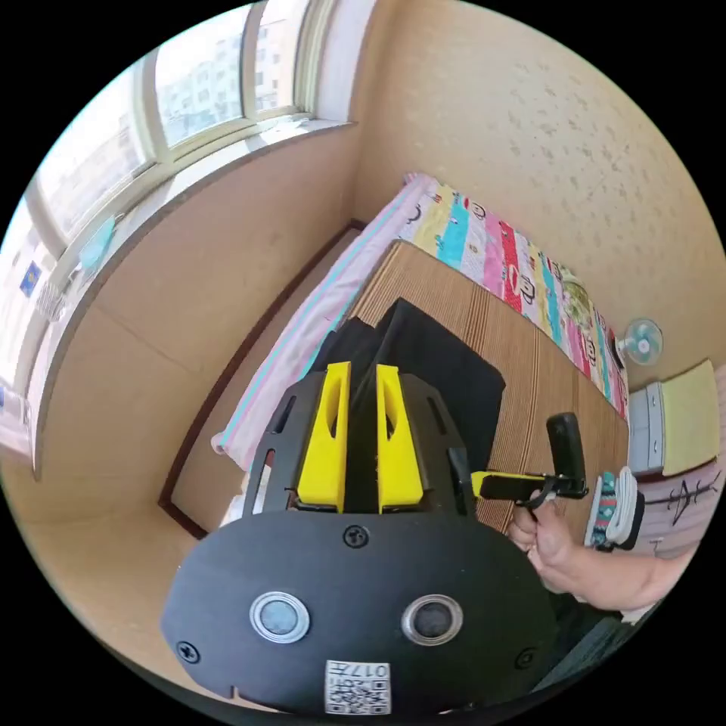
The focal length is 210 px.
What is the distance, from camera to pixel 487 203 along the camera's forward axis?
819mm

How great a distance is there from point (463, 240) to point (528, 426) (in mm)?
703

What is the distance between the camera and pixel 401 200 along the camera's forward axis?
66.2 centimetres

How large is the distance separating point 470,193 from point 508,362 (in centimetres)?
93.6

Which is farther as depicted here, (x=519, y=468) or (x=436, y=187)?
(x=436, y=187)

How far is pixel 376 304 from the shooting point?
507mm

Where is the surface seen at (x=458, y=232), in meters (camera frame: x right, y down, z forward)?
(0.356, -0.540, 0.687)

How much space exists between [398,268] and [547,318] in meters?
0.72

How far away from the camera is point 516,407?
0.55 m

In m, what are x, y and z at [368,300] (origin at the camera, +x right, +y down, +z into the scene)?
(0.002, -0.170, 0.504)

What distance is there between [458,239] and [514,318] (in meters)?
0.36

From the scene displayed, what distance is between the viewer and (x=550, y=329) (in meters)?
0.70

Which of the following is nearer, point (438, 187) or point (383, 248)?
point (383, 248)

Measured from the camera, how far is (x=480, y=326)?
22.88 inches

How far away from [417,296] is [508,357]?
348 mm

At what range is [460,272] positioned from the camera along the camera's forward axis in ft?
2.03

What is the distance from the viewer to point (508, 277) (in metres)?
0.70

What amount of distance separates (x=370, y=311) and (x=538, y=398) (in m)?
0.62

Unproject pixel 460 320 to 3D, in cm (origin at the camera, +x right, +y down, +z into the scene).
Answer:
(26.6, -14.3, 56.5)

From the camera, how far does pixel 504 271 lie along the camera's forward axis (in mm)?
697
